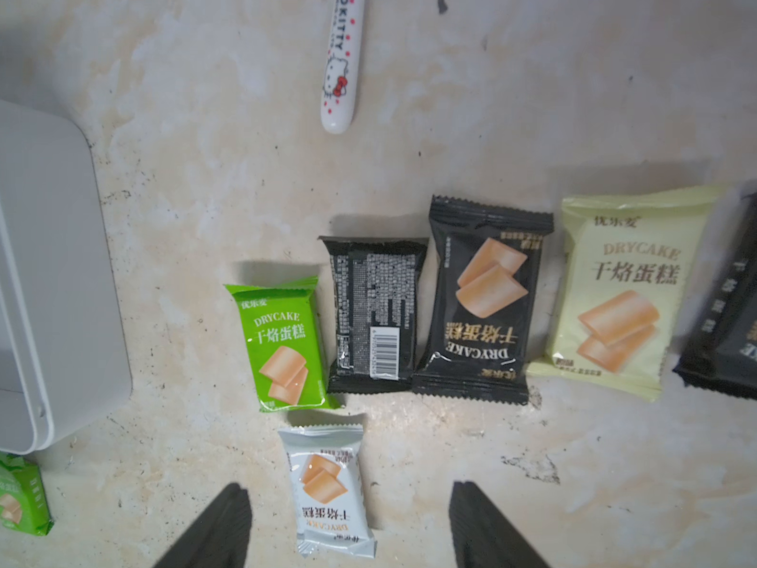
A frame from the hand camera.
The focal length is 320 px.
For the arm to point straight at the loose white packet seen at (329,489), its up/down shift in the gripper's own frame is 94 millimetres down.
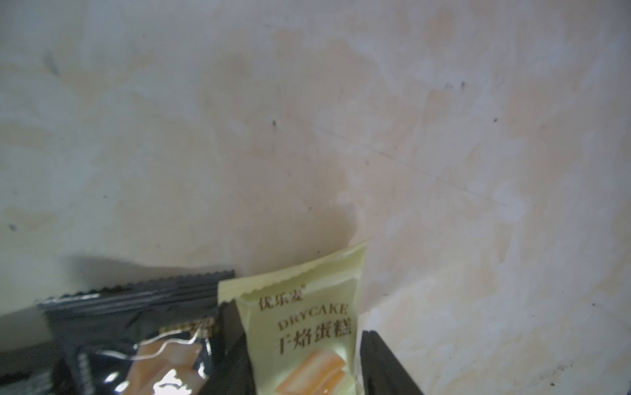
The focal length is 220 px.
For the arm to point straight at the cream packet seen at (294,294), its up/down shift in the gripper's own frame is 28 millimetres up.
